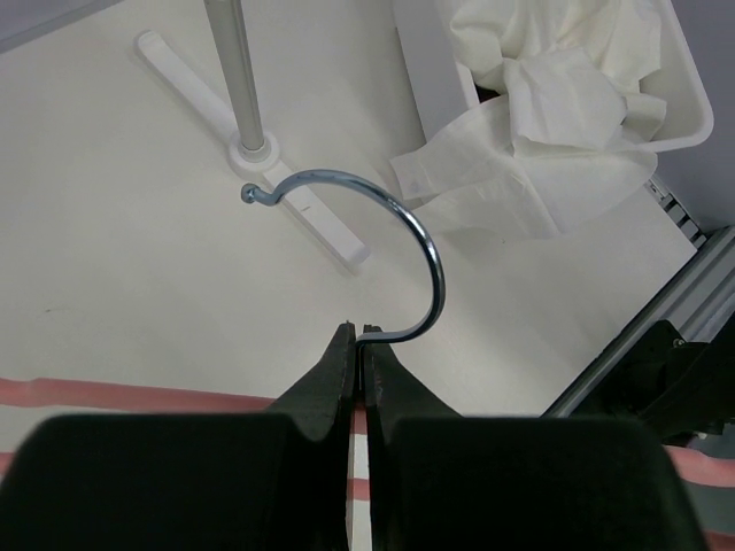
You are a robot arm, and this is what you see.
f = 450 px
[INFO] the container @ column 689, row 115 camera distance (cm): 47.3
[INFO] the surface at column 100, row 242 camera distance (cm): 46.8
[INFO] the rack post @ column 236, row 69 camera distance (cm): 34.9
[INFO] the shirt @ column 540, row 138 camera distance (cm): 37.0
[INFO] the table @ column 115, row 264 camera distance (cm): 46.6
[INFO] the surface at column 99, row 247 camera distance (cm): 46.7
